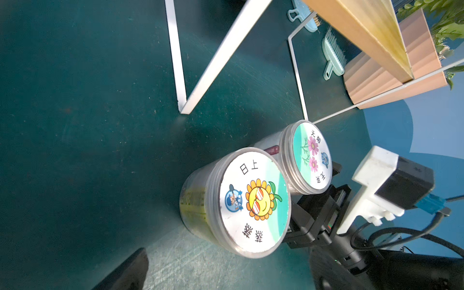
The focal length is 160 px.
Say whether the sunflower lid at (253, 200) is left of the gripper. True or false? false
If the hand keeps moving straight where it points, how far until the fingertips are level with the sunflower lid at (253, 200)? roughly 3.4cm
